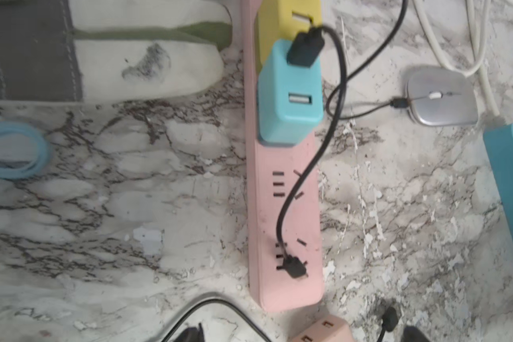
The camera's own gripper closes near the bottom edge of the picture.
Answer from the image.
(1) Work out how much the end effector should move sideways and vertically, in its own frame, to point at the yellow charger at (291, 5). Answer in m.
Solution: left 0.003 metres / up 0.103 metres
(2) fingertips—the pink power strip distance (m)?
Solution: 0.067 metres
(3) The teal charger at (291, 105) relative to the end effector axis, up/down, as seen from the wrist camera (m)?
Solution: up 0.061 metres
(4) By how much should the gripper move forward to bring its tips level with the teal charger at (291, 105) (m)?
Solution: 0.071 metres
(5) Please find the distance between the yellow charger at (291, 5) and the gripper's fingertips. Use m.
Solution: 0.144 metres
